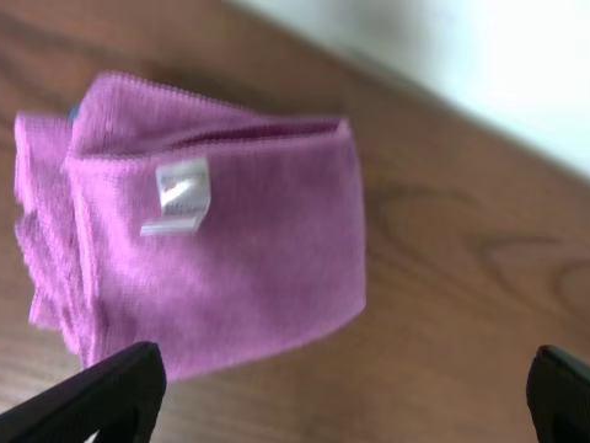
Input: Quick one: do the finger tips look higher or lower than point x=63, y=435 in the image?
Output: Higher
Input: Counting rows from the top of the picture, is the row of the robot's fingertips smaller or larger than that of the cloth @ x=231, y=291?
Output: Larger
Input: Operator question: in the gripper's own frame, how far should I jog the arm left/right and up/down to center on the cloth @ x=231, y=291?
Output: Left: 5 centimetres, down: 3 centimetres
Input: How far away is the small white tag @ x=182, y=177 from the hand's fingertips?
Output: Approx. 10 centimetres
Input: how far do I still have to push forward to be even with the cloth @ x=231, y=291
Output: Approx. 7 centimetres
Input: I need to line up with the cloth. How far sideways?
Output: Left: 5 centimetres
